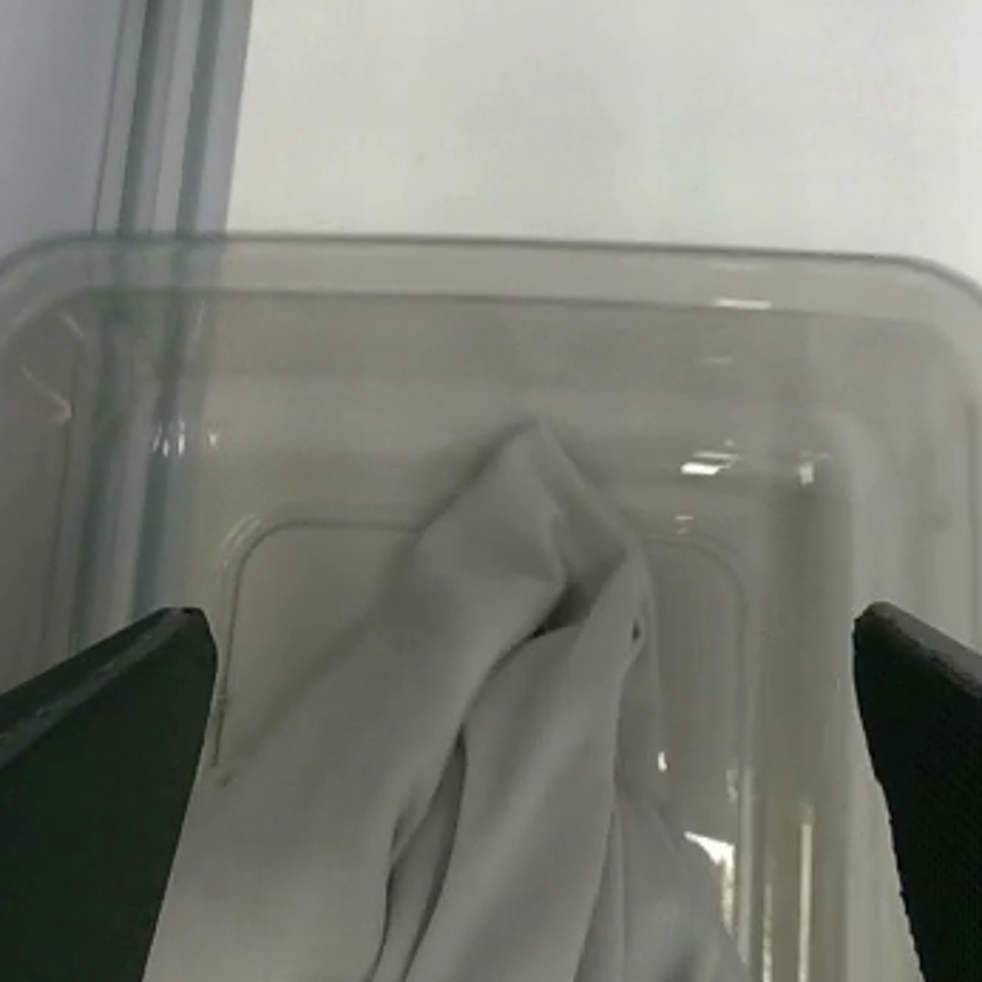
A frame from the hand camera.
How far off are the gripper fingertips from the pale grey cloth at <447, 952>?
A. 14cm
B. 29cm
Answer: A.
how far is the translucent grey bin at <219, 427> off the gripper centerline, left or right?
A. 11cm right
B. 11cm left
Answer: B.
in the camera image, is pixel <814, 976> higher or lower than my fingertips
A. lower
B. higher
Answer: A.
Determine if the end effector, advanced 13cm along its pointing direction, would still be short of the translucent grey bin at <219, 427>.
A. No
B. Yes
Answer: B.
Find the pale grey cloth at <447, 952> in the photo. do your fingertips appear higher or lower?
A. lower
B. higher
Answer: B.
